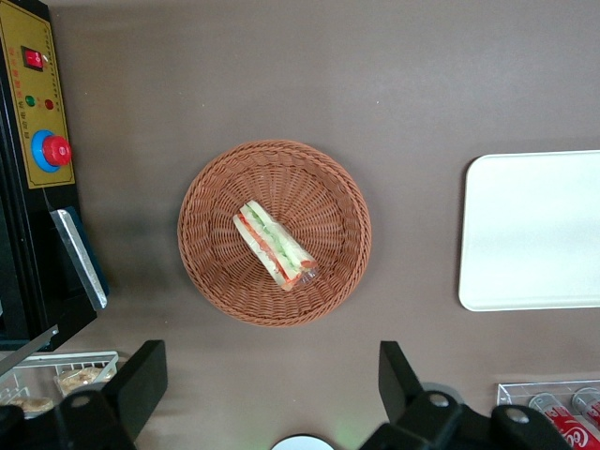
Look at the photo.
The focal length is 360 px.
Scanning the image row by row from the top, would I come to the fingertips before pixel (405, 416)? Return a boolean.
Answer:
True
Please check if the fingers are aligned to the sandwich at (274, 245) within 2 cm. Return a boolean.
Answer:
False
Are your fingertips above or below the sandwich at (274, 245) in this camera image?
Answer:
Below
